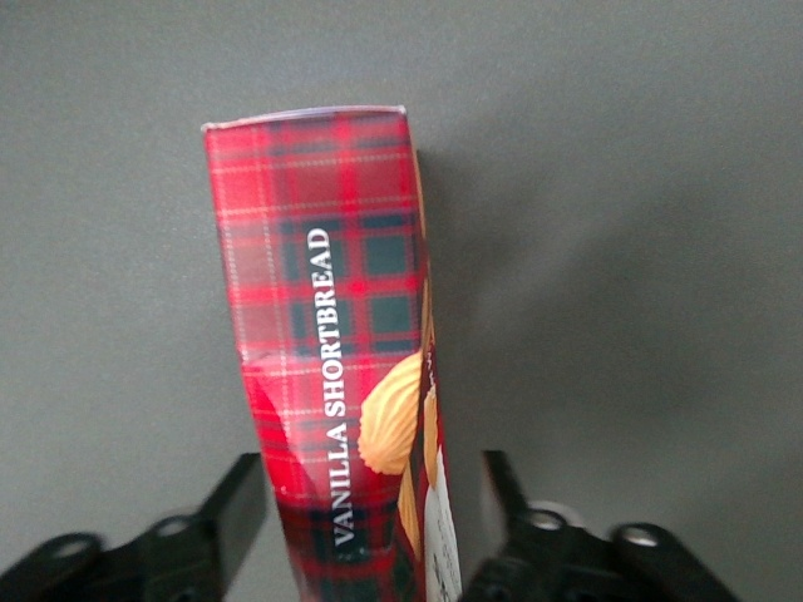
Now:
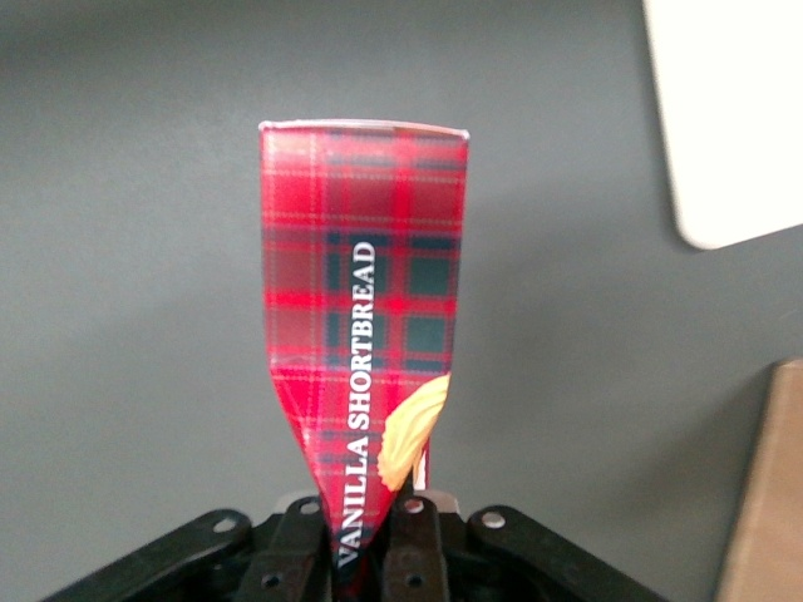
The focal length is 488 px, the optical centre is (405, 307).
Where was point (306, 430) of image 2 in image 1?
moved
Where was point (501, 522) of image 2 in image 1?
on the gripper
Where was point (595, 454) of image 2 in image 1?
out of view
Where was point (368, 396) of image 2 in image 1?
moved
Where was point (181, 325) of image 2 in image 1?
[100, 484]
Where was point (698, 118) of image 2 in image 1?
out of view
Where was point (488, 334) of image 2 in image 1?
[760, 271]
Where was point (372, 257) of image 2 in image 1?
moved
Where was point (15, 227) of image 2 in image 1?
out of view
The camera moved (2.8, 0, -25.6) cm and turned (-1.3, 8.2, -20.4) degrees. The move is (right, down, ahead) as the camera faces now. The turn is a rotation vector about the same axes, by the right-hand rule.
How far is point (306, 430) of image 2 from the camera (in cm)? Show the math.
In image 1: it moved, so can't triangulate
Estimated depth ≈ 10.3 cm
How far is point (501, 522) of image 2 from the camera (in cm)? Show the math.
In image 1: it moves with the camera, so can't triangulate
Estimated depth ≈ 10.6 cm
